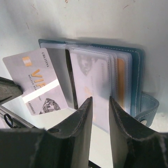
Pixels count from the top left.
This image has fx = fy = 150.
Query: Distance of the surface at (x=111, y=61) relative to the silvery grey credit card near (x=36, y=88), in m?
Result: 0.11 m
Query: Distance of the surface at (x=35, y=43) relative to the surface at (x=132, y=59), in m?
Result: 0.17 m
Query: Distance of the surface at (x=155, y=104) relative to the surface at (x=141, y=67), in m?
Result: 0.03 m
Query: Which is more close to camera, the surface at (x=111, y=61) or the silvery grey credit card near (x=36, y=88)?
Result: The surface at (x=111, y=61)
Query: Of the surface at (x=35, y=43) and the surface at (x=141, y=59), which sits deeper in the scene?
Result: The surface at (x=35, y=43)
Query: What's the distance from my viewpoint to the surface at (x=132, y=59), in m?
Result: 0.12 m
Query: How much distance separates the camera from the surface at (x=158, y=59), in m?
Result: 0.11 m
